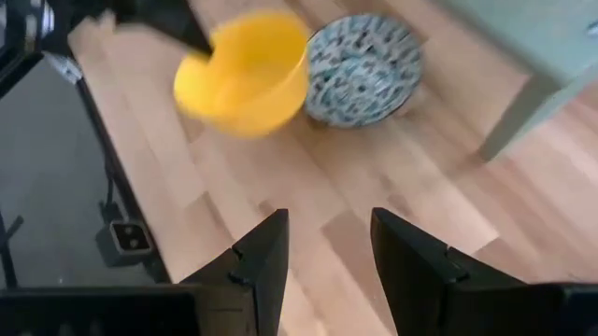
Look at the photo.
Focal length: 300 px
<question>Will moving the gripper forward by 50 centimetres undershoot the plain yellow mini bowl at 245,76 at the fingertips?</question>
<answer>No</answer>
<question>Answer right or left: which side of the patterned mini bowl at 363,67 is the gripper on in the image?</question>
<answer>Left</answer>
<question>To bring the patterned mini bowl at 363,67 to the plain yellow mini bowl at 245,76, is the motion to the right or to the left in the image?</question>
<answer>Left</answer>
